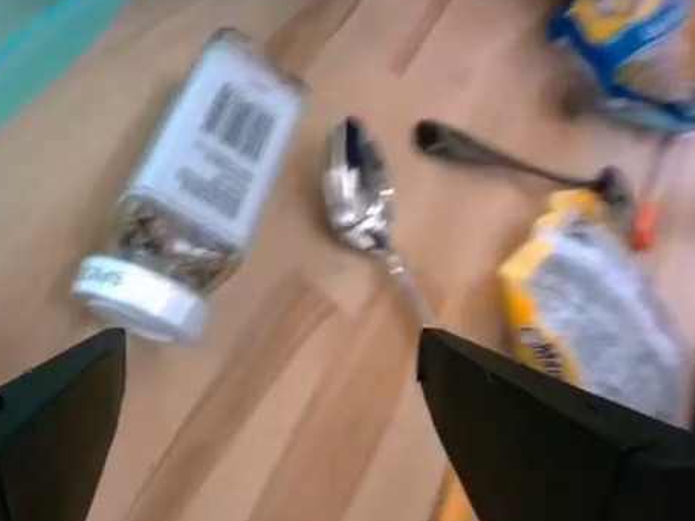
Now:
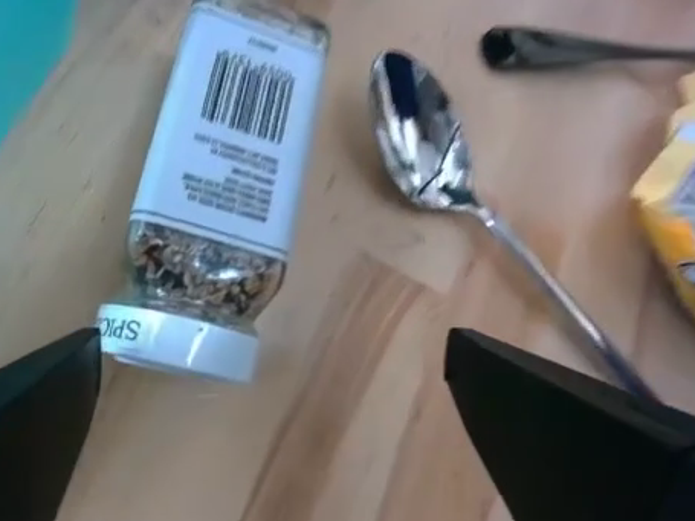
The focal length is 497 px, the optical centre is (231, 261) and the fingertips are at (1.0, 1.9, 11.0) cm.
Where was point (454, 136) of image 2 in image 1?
[382, 192]
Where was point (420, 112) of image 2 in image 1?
[363, 166]
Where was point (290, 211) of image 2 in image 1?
[255, 216]
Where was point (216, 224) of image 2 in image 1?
[201, 211]
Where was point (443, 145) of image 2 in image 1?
[373, 197]
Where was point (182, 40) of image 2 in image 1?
[197, 67]
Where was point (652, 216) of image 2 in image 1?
[510, 289]
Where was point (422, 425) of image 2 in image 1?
[315, 416]
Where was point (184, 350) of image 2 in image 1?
[156, 301]
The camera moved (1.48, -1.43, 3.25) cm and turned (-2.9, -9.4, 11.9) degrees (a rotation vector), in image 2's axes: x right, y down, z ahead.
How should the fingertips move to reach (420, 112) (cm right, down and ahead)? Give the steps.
Match in image 1: (363, 166)
Lens distortion: small, but the point shifts too little to triangulate reliably
Depth ≈ 17.2 cm
Right of the camera = (x - centre x) · depth / focal length = (420 - 231) · 17.2 / 497 = 6.5 cm
Down from the camera = (y - centre y) · depth / focal length = (112 - 261) · 17.2 / 497 = -5.2 cm
From the fingertips = (right, down, depth) - fingertips = (6.5, -5.2, 17.2) - (1.0, 1.9, 11.0) = (5.5, -7.1, 6.2) cm
Between the fingers? no
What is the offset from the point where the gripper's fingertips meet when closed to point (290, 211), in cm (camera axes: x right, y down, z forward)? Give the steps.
Match in image 1: (255, 216)
Lens distortion: small
Corrected for the turn = (255, 216) rotated by (2.9, 9.4, -11.9) degrees = (325, 177)
Parallax in x = 325 - 290 = 35 px
Pixels from centre = 325 - 231 = 94 px
Depth = (focal length · move right - pixels from centre · move ahead) / parallax = (497 · 1.48 - 94 · 3.25) / 35 = (735.56 - 305.5) / 35 = 430.06 / 35 = 12.3 cm
Right of the camera = (x - centre x) · depth / focal length = (290 - 231) · 12.3 / 497 = 1.5 cm
Down from the camera = (y - centre y) · depth / focal length = (211 - 261) · 12.3 / 497 = -1.2 cm
From the fingertips = (right, down, depth) - fingertips = (1.5, -1.2, 12.3) - (1.0, 1.9, 11.0) = (0.5, -3.1, 1.3) cm
Between the fingers? no
